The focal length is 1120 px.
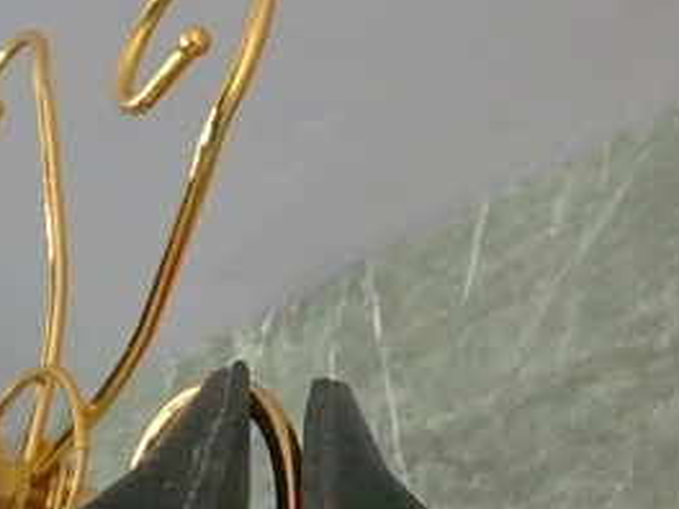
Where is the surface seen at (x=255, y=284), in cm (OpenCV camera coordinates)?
(-5.6, 2.0, 74.7)

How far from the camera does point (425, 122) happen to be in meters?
0.611

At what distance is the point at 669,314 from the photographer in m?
0.535

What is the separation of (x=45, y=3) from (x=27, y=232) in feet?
0.664

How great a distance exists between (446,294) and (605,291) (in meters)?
0.108

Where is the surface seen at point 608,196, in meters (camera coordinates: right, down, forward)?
(0.142, -0.031, 0.591)

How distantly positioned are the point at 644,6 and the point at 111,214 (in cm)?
33.8

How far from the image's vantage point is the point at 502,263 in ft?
2.055

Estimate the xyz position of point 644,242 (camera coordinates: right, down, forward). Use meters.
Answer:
(0.153, -0.006, 0.563)

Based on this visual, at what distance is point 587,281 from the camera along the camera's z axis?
57.9cm

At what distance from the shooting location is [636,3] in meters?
0.536

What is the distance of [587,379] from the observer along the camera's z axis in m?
0.554

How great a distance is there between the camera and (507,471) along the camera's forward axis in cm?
56.4

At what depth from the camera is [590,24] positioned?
1.804 ft

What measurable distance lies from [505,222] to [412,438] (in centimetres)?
13.3

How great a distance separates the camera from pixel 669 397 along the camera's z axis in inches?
20.33

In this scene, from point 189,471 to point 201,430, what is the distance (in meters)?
0.014
